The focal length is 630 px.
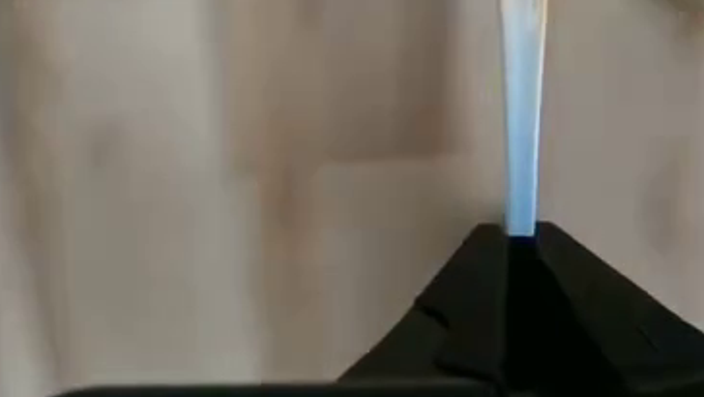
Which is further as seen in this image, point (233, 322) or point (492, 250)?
point (233, 322)

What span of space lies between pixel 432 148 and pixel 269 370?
0.183ft

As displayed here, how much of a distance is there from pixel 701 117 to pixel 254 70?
82mm

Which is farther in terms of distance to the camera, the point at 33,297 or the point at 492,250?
the point at 33,297

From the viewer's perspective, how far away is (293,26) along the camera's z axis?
116mm

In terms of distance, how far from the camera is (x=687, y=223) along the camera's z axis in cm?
10.8

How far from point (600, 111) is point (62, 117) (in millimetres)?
102

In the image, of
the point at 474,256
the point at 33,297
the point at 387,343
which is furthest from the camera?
the point at 33,297

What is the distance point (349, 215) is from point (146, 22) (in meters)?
0.052

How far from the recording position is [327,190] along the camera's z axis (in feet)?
0.399

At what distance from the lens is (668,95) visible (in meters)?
0.104

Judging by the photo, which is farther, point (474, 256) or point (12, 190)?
point (12, 190)

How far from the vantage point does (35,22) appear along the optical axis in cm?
12.6

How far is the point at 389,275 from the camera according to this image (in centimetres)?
12.3

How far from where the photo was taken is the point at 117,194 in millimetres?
131

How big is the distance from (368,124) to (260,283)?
0.126 feet

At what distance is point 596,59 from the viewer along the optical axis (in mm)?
105

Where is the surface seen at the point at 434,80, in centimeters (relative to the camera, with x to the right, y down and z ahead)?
(1.5, -2.1, 11.2)

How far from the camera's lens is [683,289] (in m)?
0.111

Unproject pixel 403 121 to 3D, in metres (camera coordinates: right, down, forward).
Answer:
(0.010, -0.014, 0.115)

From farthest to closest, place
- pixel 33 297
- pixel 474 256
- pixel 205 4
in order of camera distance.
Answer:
pixel 33 297 → pixel 205 4 → pixel 474 256

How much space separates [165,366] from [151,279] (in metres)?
0.018

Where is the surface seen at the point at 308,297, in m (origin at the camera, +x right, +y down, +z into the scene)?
(-0.008, 0.019, 0.127)
